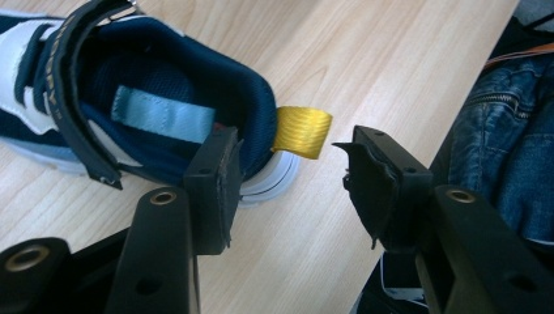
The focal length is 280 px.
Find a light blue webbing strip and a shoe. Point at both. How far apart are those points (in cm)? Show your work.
Light blue webbing strip: pixel (170, 118), depth ≈ 15.3 cm
Shoe: pixel (120, 93), depth ≈ 14.7 cm
Gap in the image plane ≈ 2.7 cm
Depth gap = 15.3 - 14.7 = 0.6 cm
Distance = sqrt(gap in the image plane^2 + depth gap^2) = sqrt(2.7^2 + 0.6^2) = 2.8 cm
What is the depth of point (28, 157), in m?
0.19
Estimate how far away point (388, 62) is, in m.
0.25
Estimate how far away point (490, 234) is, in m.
0.06
